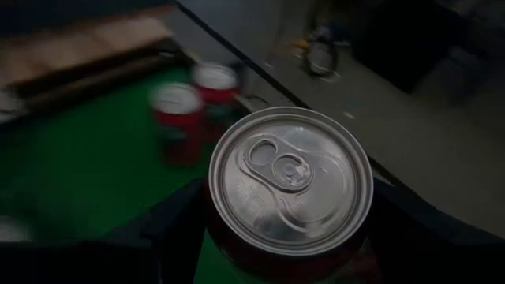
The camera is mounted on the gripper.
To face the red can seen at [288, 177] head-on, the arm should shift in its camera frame up.
